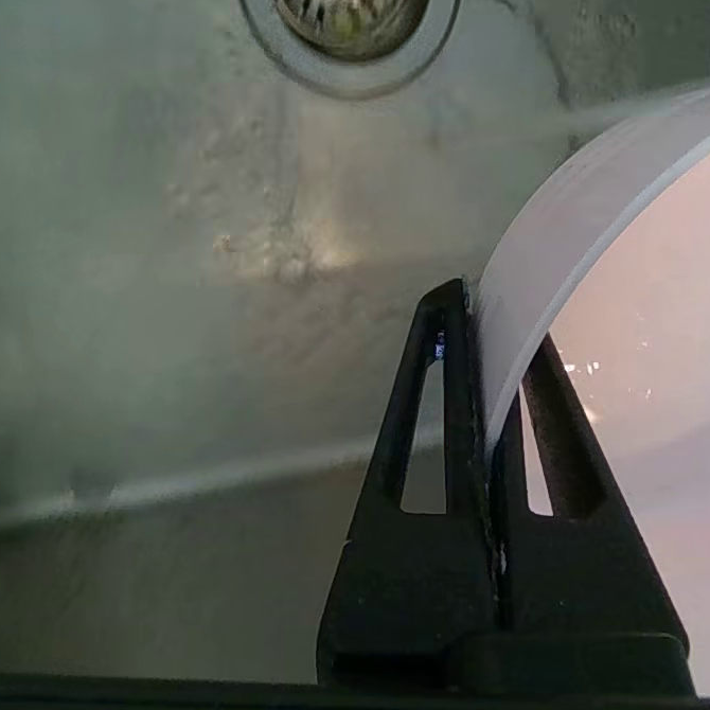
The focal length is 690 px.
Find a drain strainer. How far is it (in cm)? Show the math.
Location: (350, 6)
Edge pixels: (249, 22), (453, 22)
Size in the image = 453 - 249 = 204 px
Physical size ~ 10.6 cm
Depth = focal length * physical size / size in the image = 690 * 10.6 / 204 = 35.9 cm
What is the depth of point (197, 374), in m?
0.38
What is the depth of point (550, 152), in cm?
40.9
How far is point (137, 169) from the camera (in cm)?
33.7
